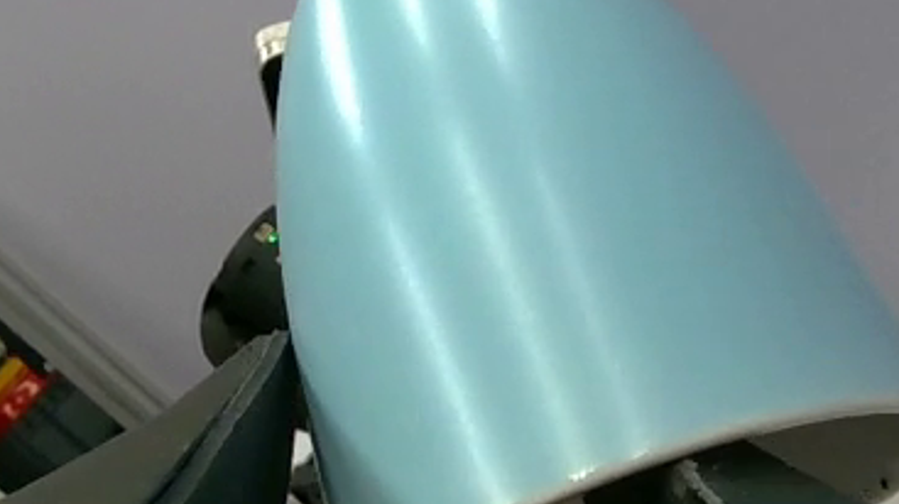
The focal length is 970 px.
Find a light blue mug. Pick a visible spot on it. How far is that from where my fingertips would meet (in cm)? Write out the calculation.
Where the fingertips would meet: at (429, 339), depth ≈ 14.9 cm
Light blue mug: at (569, 275), depth ≈ 10.7 cm
Ahead = object depth - fingertip depth = 10.7 - 14.9 = -4.2 cm
Right of the fingertips ≈ 1.6 cm
Down from the fingertips ≈ -1.2 cm
Straight-line distance = √(ahead² + right² + down²) = √((-4.2)² + 1.6² + (-1.2)²) = 4.7 cm
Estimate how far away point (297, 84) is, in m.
0.149
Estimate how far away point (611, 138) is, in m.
0.117
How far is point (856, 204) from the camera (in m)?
0.690
